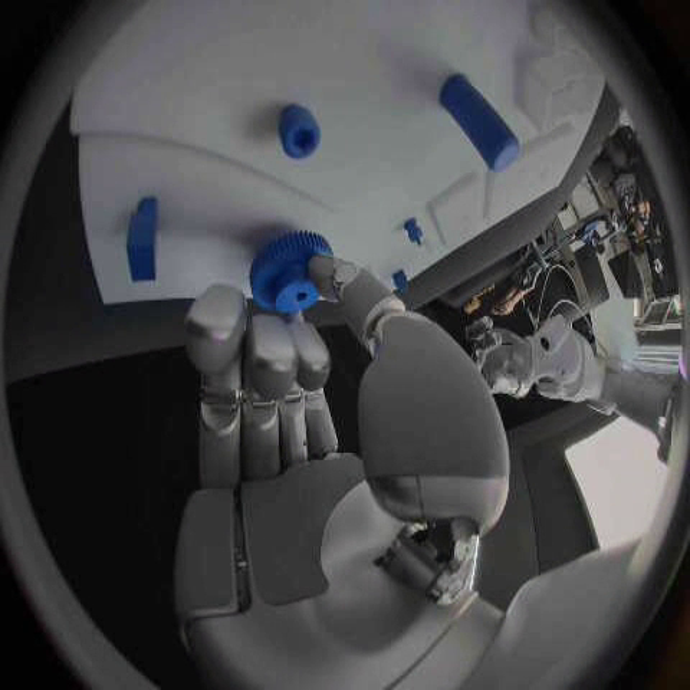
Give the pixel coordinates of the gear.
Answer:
(293, 268)

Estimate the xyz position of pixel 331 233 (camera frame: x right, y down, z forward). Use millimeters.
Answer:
(-6, -69, 141)

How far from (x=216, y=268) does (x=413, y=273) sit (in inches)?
11.48

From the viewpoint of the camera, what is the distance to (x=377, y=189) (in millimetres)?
109

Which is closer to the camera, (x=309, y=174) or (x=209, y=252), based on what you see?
(x=309, y=174)

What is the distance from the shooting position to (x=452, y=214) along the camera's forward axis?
16.1cm

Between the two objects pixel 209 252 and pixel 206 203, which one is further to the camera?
pixel 209 252

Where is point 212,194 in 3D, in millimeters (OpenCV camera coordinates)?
(-62, -59, 71)

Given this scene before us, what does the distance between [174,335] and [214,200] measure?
0.166m

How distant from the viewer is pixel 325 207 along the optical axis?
4.45 inches

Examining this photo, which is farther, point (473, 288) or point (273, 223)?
point (473, 288)

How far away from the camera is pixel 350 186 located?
9.8 cm

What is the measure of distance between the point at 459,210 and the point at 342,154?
0.150 m

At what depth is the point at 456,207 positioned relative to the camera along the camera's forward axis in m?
0.150

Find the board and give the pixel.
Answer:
[217,86]

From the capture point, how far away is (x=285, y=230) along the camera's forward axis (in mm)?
118

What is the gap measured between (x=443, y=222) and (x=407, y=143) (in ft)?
0.389

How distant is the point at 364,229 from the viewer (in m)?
0.151

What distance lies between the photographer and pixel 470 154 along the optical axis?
94mm
